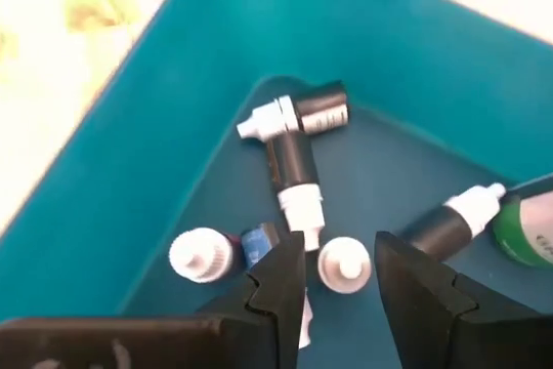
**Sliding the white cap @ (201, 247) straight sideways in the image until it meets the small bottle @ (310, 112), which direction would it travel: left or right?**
Right

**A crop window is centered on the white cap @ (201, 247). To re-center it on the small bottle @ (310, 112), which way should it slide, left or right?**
Right

